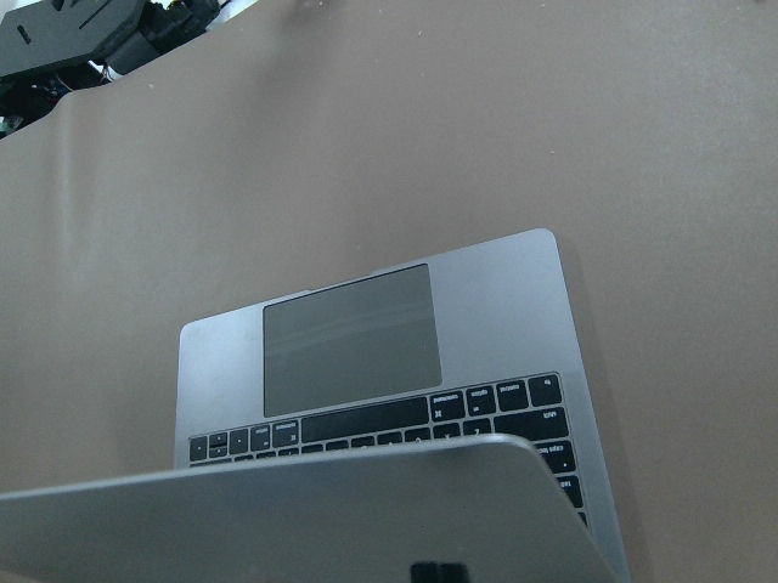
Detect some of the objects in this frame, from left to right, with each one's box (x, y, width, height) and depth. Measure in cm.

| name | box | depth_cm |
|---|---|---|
| silver laptop | [0, 435, 618, 148] | 15.0 |
| silver laptop | [175, 230, 452, 349] | 35.3 |

